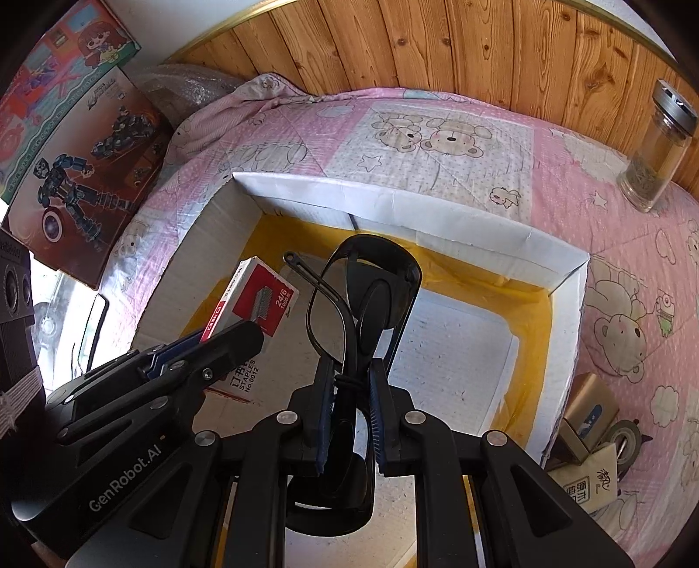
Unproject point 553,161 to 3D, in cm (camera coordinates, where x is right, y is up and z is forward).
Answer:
(25.7, 16.9, 23.3)

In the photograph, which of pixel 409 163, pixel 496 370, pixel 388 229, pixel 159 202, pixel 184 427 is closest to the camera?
pixel 184 427

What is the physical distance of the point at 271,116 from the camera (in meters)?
0.41

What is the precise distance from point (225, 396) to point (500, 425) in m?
0.16

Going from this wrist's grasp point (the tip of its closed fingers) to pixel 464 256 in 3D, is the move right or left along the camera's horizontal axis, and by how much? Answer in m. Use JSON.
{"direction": "right", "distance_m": 0.061}

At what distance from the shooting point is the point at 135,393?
0.225 ft

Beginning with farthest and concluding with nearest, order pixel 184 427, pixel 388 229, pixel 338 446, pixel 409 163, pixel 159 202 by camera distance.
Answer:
1. pixel 159 202
2. pixel 409 163
3. pixel 388 229
4. pixel 338 446
5. pixel 184 427

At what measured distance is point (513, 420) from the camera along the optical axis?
0.12 m

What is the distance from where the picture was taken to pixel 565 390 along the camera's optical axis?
0.239 ft

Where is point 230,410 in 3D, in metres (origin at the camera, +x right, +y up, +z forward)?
(-0.117, -0.112, 0.229)

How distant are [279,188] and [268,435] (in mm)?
143

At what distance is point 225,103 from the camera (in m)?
0.38

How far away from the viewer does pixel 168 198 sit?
40.6 centimetres

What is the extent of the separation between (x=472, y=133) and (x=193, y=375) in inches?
15.02

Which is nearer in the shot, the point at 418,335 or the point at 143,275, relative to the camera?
the point at 418,335

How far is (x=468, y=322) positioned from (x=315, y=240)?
0.14 meters

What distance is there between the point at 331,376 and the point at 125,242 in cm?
58.1

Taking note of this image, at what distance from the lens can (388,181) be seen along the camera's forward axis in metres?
0.28

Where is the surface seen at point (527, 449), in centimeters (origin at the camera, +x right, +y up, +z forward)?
(8.1, -7.0, 8.7)

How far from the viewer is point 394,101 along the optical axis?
342 mm

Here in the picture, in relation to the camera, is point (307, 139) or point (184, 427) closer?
point (184, 427)

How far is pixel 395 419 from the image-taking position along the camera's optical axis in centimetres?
7.9

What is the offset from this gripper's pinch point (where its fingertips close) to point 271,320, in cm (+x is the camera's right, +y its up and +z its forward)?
(-4.3, 2.3, 1.2)

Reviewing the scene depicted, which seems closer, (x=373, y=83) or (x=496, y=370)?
(x=496, y=370)

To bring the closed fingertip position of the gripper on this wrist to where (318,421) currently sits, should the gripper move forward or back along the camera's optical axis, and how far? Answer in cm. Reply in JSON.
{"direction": "back", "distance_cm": 5.3}

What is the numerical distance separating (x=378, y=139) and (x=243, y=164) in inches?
8.72

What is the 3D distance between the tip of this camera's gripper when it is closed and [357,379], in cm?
1.9
